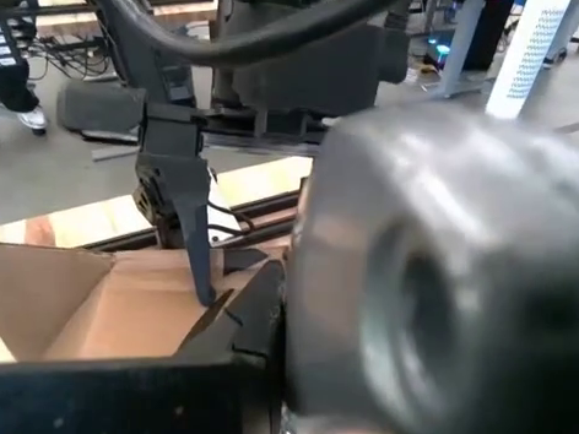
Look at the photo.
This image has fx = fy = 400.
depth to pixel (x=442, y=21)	3.39 metres.
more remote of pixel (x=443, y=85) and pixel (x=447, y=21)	Pixel (x=447, y=21).
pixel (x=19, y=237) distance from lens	0.59 metres.
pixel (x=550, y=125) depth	2.45 metres.
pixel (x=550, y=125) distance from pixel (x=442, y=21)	1.49 metres.
